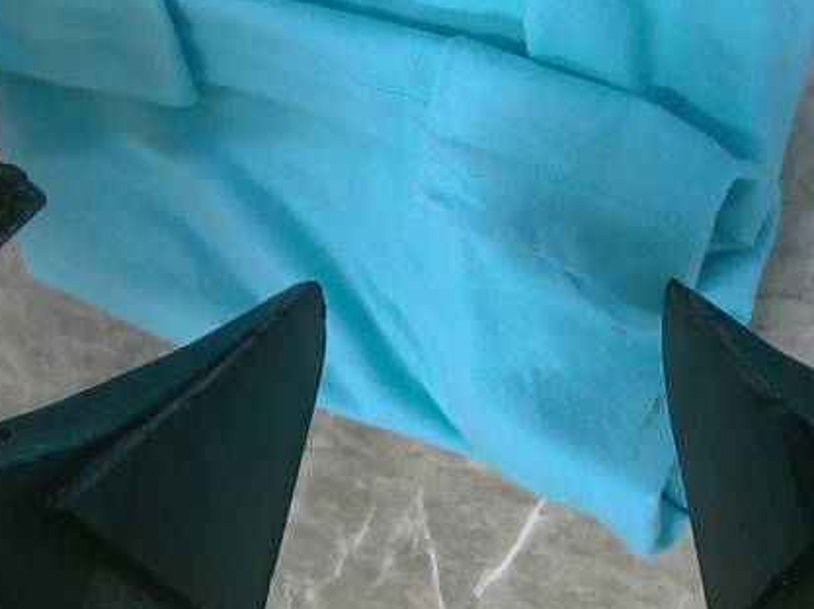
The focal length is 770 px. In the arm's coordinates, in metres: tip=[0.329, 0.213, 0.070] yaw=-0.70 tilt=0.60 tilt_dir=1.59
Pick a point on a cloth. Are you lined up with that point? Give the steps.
Cloth: pixel (434, 30)
Going straight down, the gripper lands at: (547, 241)
Offset right in the picture ≈ -0.040 m
Offset up in the picture ≈ 0.040 m
Picture right, in the arm's axes = (cos(yaw), sin(yaw)) = (cos(-0.70), sin(-0.70)) = (0.765, -0.644)
Picture up, in the arm's axes = (-sin(yaw), cos(yaw)) = (0.644, 0.765)
Move = offset right × picture right + offset up × picture up = -0.040 × (0.765, -0.644) + 0.040 × (0.644, 0.765) = (-0.005, 0.056) m
Goal = tip + move = (0.329, 0.213) + (-0.005, 0.056) = (0.324, 0.269) m
Length of the move = √((-0.005)² + 0.056²) = 0.056 m
Lined up (within 0.02 m)? 0.056 ≥ 0.02, so no
